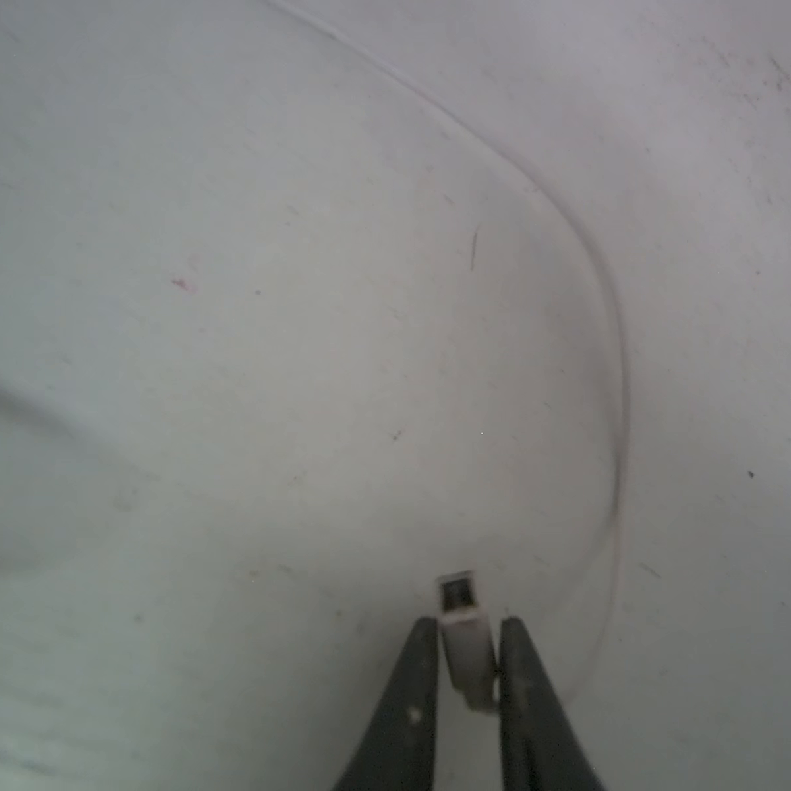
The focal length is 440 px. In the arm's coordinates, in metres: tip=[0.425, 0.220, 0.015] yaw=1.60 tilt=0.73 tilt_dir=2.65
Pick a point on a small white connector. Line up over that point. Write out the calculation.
Small white connector: pixel (463, 602)
Spot straight below the gripper: (457, 647)
Gap right in the picture ≈ 0.002 m
Gap up in the picture ≈ 0.008 m
Picture right, in the arm's axes = (cos(yaw), sin(yaw)) = (cos(1.60), sin(1.60)) = (-0.029, 1.000)
Picture up, in the arm's axes = (-sin(yaw), cos(yaw)) = (-1.000, -0.029)
Move = gap right × picture right + gap up × picture up = 0.002 × (-0.029, 1.000) + 0.008 × (-1.000, -0.029) = (-0.008, 0.002) m
Goal = tip + move = (0.425, 0.220) + (-0.008, 0.002) = (0.417, 0.222) m
Distance to move = √((-0.008)² + 0.002²) = 0.008 m
Lined up already (within 0.02 m)? 0.008 < 0.02, so yes
